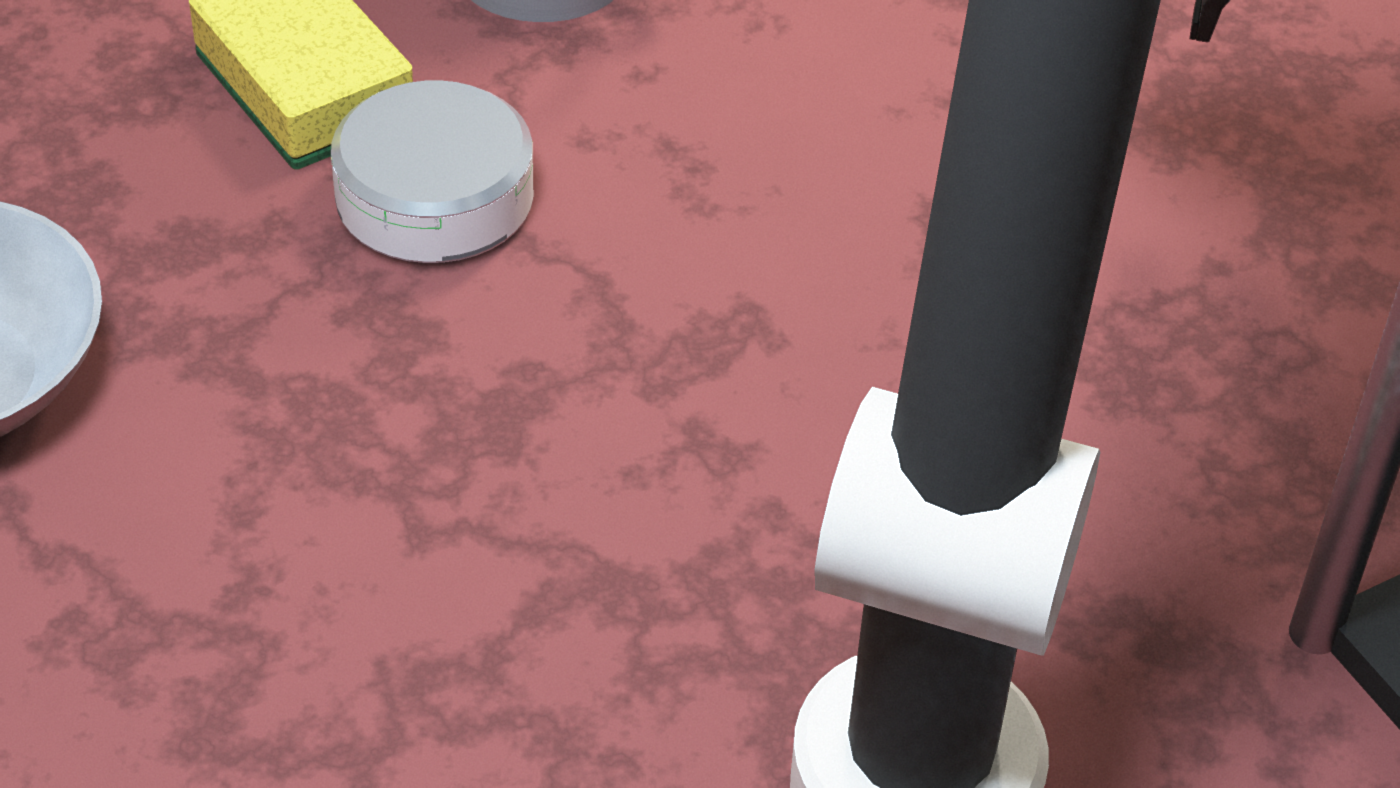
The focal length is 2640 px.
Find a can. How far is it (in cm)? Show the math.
Position in the image: (432, 171)
Endpoints: (332, 171), (532, 171)
Size in the image = 532 - 332 = 200 px
True size ≈ 8.3 cm
Depth = focal length · true size / size in the image = 2640 · 8.3 / 200 = 109.6 cm
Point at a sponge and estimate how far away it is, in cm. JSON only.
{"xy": [296, 66], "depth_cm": 114.7}
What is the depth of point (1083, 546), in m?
1.021
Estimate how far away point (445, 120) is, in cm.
112.4
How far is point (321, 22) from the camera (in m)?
1.168
